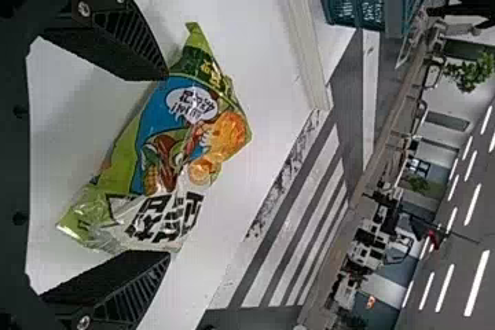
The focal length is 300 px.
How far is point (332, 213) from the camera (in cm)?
526.5
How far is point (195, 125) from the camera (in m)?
0.288
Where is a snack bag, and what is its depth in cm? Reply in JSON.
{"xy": [134, 212], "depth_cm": 25.2}
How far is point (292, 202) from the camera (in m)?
3.166
